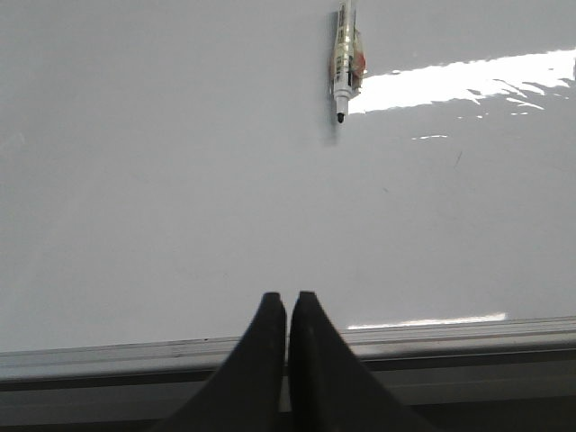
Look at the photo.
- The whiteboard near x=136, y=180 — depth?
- ~36.2 cm
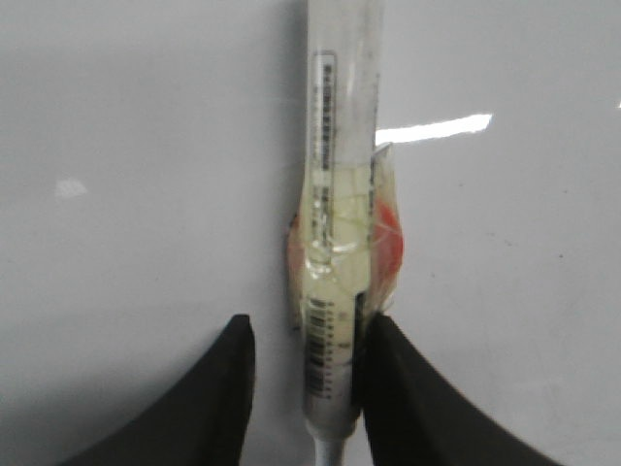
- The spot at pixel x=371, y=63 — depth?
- ~9.9 cm
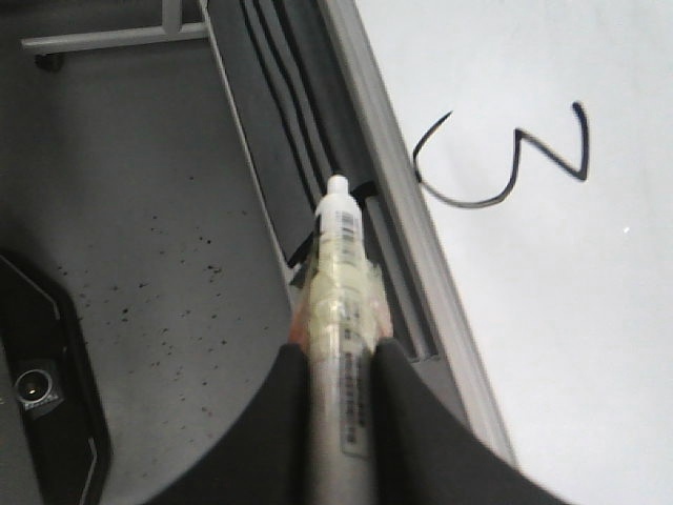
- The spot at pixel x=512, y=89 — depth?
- ~26.8 cm
